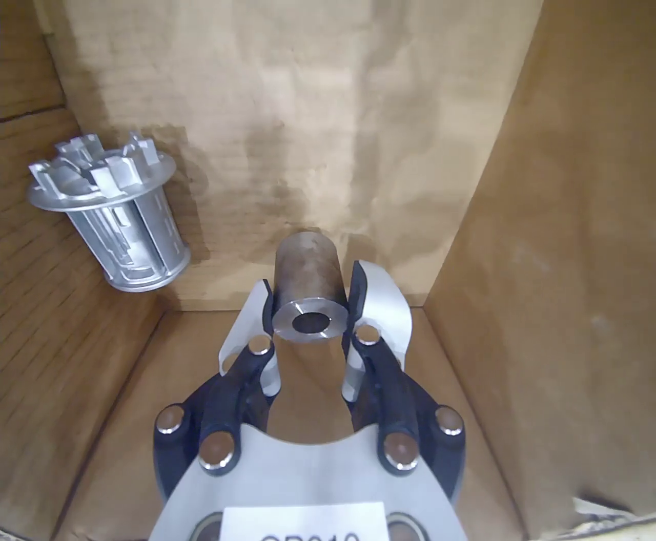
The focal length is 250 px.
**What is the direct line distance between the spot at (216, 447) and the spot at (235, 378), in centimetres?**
2.1

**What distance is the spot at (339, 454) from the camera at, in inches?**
2.6

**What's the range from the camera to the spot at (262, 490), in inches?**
2.4

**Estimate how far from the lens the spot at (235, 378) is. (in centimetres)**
8.3

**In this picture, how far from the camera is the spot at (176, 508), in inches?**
2.2

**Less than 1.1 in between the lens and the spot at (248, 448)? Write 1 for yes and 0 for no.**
0

